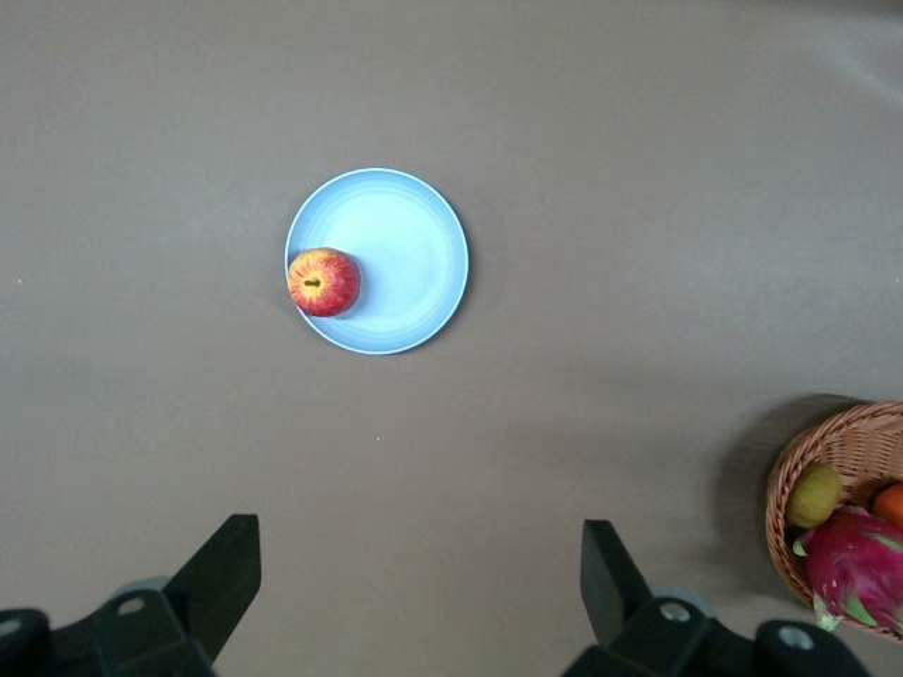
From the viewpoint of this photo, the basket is 583 millimetres away.
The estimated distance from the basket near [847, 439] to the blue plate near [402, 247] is 523 millimetres.
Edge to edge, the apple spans 73 millimetres.
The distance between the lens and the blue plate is 601 millimetres.
